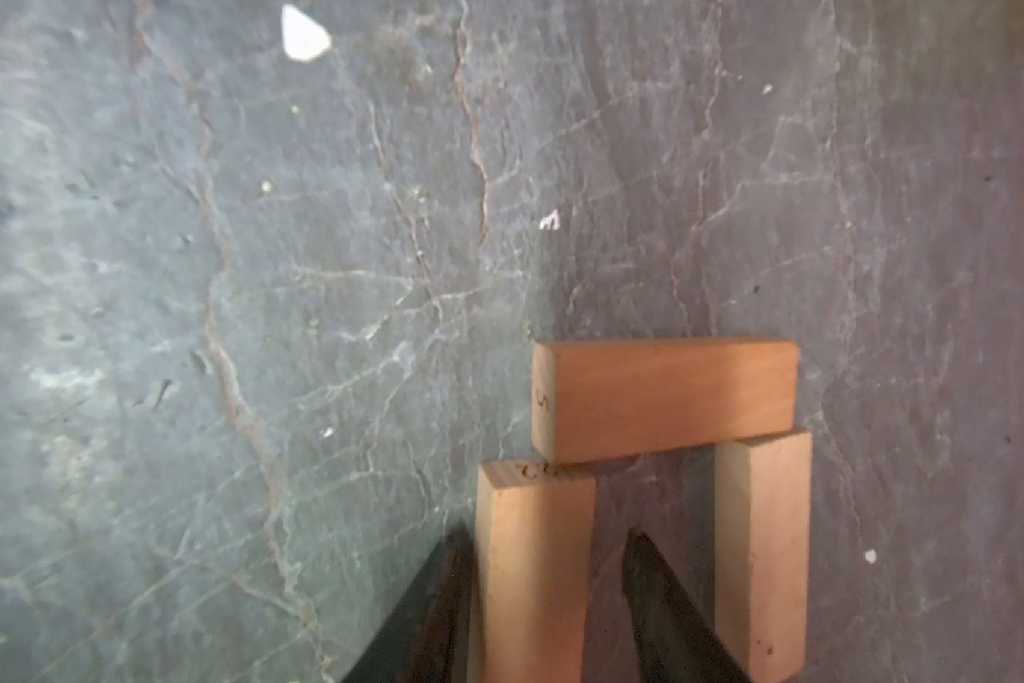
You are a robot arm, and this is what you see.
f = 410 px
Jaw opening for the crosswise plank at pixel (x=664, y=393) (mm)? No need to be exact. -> 26
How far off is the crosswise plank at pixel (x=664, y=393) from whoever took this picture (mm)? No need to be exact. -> 101
